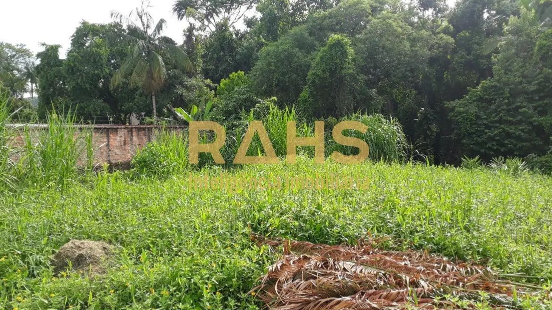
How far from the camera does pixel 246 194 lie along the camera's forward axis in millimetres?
3655

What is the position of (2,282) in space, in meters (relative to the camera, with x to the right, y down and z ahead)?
(-1.88, 0.88, 2.69)

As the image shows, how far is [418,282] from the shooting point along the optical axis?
2.18 m

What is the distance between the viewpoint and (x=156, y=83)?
57.4 ft

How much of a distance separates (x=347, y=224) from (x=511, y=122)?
36.1 ft

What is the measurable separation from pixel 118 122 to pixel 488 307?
21955 mm

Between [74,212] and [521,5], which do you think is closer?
[74,212]

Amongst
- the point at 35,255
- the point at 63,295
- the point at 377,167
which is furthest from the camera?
the point at 377,167

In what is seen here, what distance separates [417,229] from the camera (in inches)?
117

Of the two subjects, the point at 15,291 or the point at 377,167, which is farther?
the point at 377,167

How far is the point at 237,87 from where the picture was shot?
11.7m

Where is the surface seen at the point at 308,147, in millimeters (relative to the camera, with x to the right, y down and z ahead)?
(630, -143, 7422)

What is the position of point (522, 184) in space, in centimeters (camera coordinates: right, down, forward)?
(326, 40, 511)

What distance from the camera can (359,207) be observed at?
336 cm

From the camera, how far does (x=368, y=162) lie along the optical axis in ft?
21.1

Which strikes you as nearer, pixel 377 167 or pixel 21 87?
pixel 377 167

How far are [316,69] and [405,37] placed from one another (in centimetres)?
368

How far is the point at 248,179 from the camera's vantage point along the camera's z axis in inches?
183

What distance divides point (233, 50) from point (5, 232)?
56.8 feet

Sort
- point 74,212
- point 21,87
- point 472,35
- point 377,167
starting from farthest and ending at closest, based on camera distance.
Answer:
point 21,87 → point 472,35 → point 377,167 → point 74,212

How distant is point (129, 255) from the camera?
9.59 feet

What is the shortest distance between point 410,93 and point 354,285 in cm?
1227

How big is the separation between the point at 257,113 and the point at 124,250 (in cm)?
661
